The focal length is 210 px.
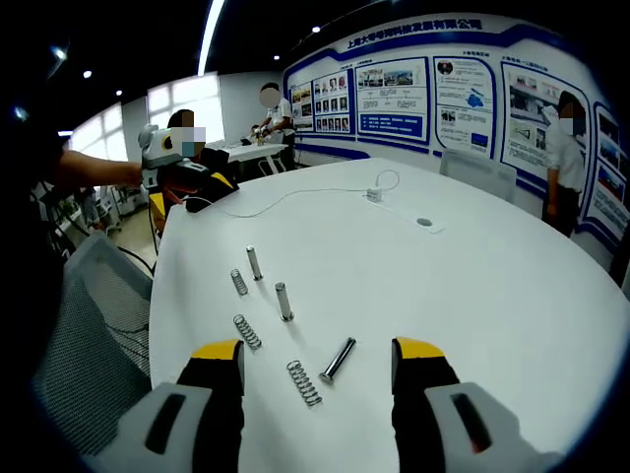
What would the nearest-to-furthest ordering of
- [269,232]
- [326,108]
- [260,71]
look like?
[269,232] → [326,108] → [260,71]

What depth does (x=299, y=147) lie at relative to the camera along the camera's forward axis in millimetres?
4246

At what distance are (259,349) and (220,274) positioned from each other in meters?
0.172

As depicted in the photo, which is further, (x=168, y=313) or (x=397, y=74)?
(x=397, y=74)

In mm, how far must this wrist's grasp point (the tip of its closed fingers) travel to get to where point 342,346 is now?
108

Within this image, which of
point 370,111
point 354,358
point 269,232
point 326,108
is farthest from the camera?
point 326,108

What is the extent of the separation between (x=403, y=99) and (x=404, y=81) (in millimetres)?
234

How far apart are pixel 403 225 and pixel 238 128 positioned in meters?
4.643

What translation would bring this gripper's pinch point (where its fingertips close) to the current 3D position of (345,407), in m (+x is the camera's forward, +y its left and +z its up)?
(0.028, -0.022, -0.096)

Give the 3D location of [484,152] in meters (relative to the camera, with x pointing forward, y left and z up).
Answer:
(1.333, -1.557, 0.857)

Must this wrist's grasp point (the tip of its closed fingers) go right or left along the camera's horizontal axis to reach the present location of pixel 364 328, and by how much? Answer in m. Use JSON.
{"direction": "right", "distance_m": 0.053}

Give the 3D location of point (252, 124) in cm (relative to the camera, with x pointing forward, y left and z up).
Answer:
(394.8, 147.6, 267.2)

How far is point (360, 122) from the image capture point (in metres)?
2.549

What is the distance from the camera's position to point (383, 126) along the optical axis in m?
2.263

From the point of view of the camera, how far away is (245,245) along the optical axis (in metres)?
0.409

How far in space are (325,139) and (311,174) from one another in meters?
2.999

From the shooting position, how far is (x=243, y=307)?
0.889ft

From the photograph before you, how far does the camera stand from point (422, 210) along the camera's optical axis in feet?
1.680

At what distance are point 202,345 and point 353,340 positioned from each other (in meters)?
0.190

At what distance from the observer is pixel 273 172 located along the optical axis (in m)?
2.448

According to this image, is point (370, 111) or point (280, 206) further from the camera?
point (370, 111)

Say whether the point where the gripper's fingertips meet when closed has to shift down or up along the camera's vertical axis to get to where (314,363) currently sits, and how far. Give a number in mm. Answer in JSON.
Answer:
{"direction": "down", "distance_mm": 68}

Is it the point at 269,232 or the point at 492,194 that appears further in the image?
the point at 492,194

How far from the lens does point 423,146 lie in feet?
6.302

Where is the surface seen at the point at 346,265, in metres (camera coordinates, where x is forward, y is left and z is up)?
(0.341, -0.047, -0.036)

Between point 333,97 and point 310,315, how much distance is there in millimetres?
3517

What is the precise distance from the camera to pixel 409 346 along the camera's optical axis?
0.087 meters
